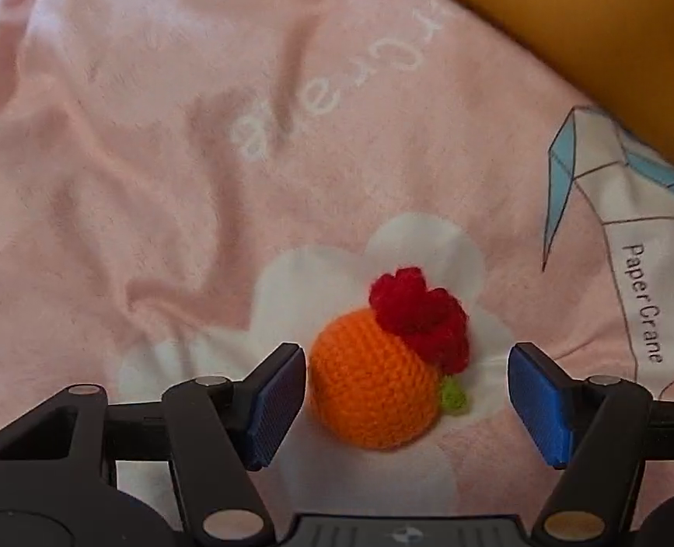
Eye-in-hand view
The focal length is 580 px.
Prompt: How far away does the wrinkled pink duvet near x=92, y=49 sit from the point where this was shot?
1) 1512 mm
2) 783 mm
3) 406 mm
4) 210 mm
Response: 4

Prompt: Tell me the distance from the viewpoint to the orange crochet ball near x=375, y=390.
1) 75 mm
2) 161 mm
Response: 2

Prompt: Tell me the distance from the viewpoint to the point at x=418, y=332.
1) 36 mm
2) 162 mm
3) 346 mm
4) 76 mm
Response: 2

Prompt: Who's closer to the camera, the point at x=350, y=388 or the point at x=121, y=120?
1) the point at x=121, y=120
2) the point at x=350, y=388
Response: 2

Prompt: Tell me the distance from the viewpoint to the point at x=262, y=13.
1) 108 mm
2) 219 mm
3) 53 mm
4) 26 mm
Response: 2

Prompt: Check whether the distance from the camera to the point at x=619, y=314 is below 300 mm.
1) Yes
2) No
Response: 1

Prompt: Say the depth of the point at x=444, y=203.
1) 391 mm
2) 778 mm
3) 196 mm
4) 98 mm
Response: 3

Prompt: Camera distance of the point at x=143, y=244?
1) 109 mm
2) 196 mm
Response: 2

